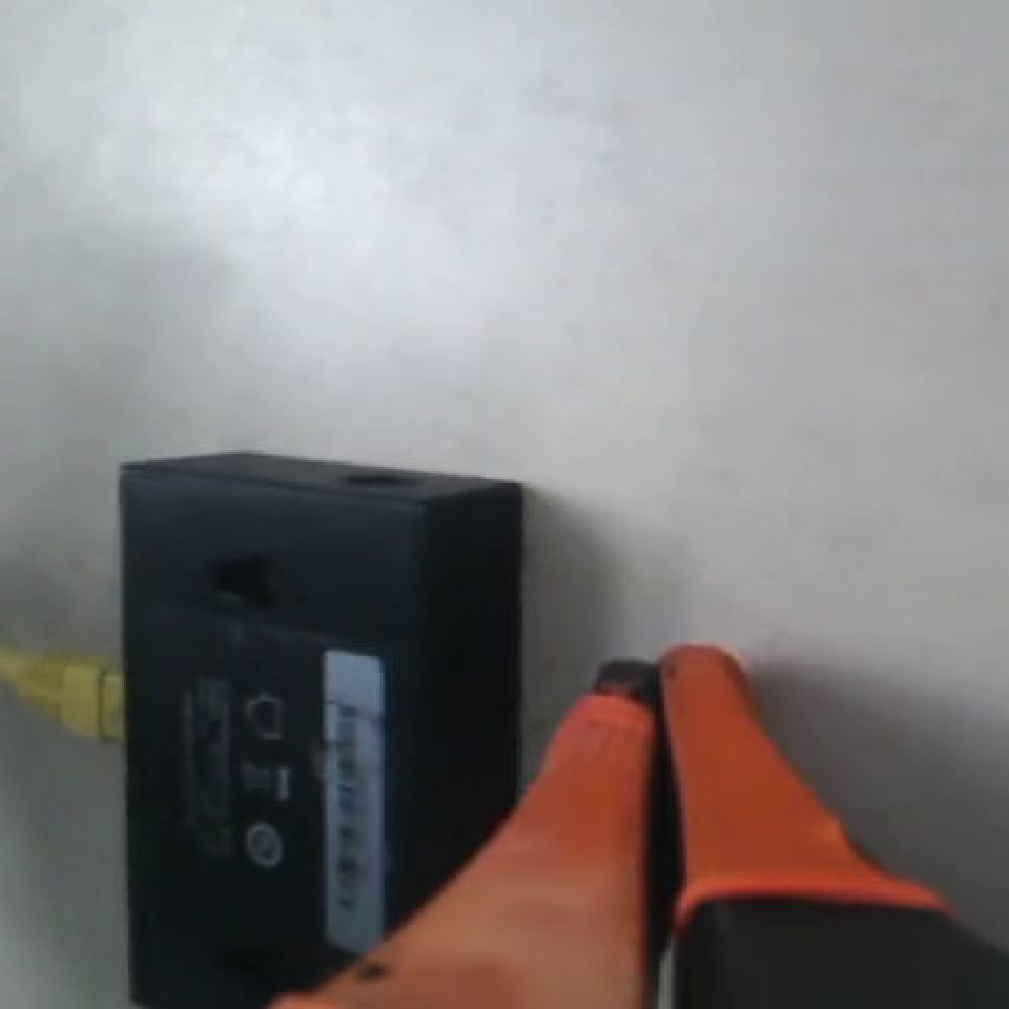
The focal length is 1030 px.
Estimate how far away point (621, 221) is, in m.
0.132
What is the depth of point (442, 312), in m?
0.144
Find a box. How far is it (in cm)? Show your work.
Position in the image: (320, 696)
Edges: (125, 731), (520, 731)
Size in the image = 520 − 125 = 395 px
True size ≈ 5.1 cm
Distance = focal length × true size ÷ size in the image = 1030 × 5.1 ÷ 395 = 13.3 cm
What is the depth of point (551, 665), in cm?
14.1
